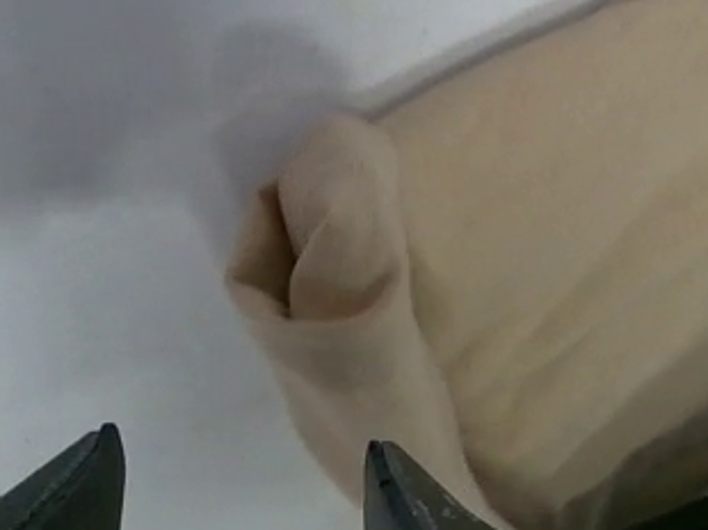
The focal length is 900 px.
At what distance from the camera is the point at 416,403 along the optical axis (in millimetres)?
221

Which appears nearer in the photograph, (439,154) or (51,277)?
(51,277)

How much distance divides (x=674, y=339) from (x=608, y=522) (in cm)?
7.6

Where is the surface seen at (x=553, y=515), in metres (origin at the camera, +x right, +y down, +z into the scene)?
(0.068, 0.085, 0.303)

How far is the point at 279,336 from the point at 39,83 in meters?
0.070

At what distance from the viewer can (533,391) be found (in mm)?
272

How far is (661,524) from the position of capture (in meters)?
0.280

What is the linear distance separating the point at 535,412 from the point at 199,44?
0.157m

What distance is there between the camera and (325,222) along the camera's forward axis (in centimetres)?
18.6

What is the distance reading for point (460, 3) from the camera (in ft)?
0.659

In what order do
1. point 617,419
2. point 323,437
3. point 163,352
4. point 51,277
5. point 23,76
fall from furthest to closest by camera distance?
point 617,419 → point 323,437 → point 163,352 → point 51,277 → point 23,76

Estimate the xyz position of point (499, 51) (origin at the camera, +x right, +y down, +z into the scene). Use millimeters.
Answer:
(32, -48, 211)

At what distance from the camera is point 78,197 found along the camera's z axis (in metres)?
0.182

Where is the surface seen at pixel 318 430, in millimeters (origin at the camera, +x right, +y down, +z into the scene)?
(-9, 43, 230)

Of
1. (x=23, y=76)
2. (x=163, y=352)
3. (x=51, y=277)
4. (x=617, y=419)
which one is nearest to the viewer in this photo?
(x=23, y=76)

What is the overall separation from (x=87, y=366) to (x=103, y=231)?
0.111 feet

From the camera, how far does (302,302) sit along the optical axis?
0.194 metres

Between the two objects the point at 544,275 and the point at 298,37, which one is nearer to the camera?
the point at 298,37

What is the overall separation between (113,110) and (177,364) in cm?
6.5

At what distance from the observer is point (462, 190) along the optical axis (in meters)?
0.224

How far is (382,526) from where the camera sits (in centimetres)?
12.5

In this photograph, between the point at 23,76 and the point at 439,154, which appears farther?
the point at 439,154

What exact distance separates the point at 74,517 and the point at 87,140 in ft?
0.296
